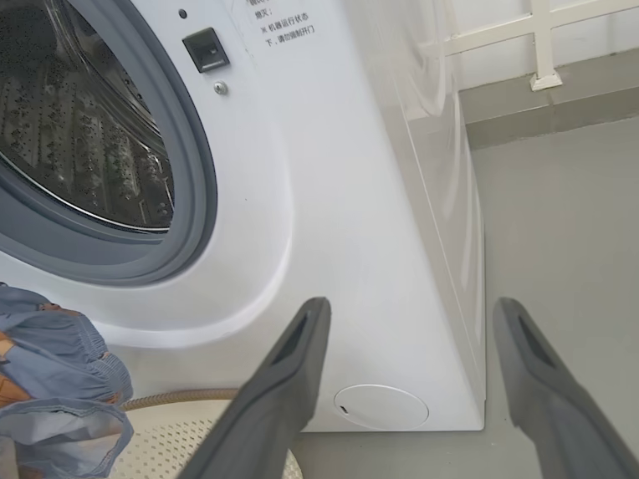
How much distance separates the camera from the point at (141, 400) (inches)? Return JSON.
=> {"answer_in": 21.3}
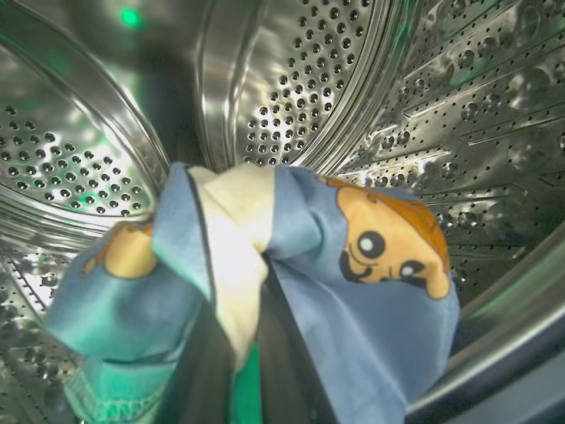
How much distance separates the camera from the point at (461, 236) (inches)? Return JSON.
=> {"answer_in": 8.7}
